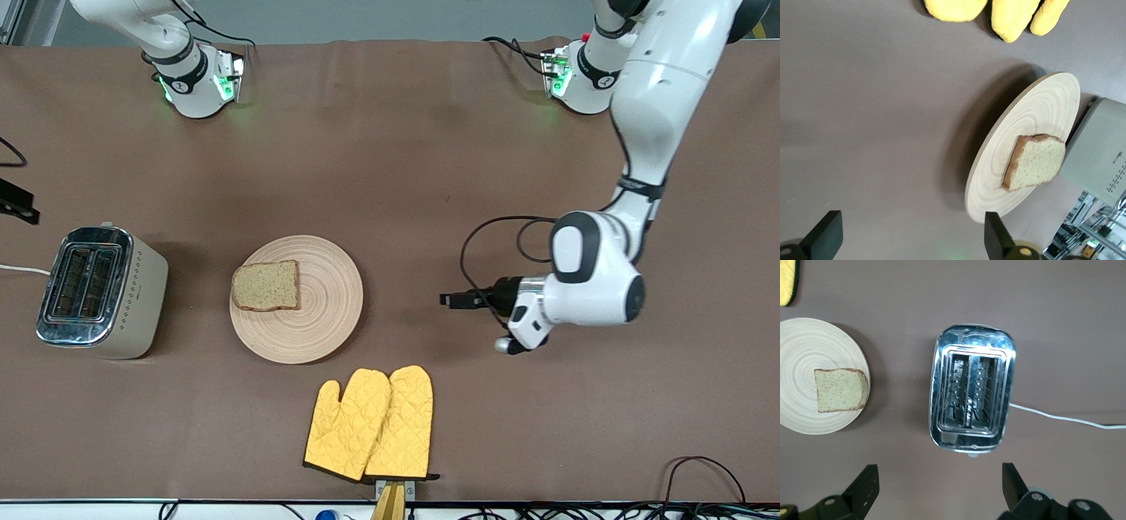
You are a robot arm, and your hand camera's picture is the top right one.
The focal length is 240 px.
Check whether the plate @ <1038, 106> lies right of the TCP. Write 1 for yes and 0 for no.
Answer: 1
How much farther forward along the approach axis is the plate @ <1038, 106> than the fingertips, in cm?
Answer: 25.9 cm
